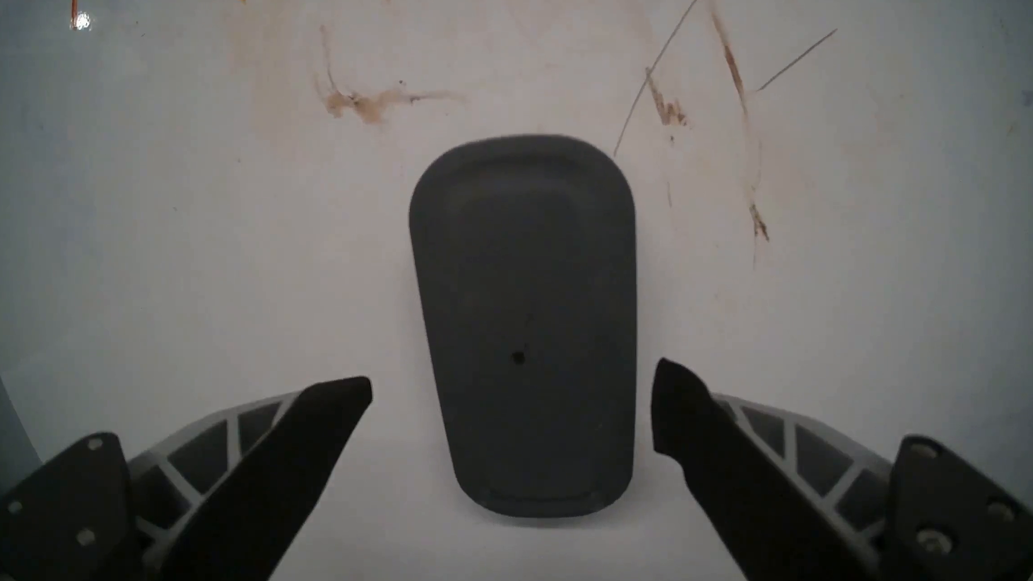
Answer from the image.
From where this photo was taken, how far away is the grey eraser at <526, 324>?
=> 12.0cm
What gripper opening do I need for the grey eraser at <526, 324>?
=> 5.9cm
